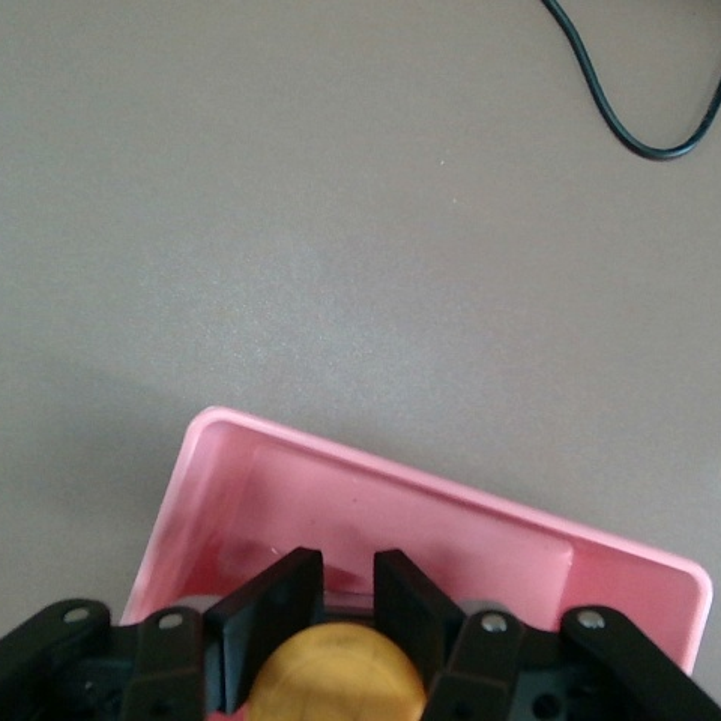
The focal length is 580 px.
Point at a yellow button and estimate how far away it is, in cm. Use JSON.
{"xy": [338, 678], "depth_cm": 11.7}
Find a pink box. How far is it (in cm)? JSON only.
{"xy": [403, 512], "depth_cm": 21.6}
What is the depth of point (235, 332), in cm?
21.9
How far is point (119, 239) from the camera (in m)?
0.219
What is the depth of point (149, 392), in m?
0.214
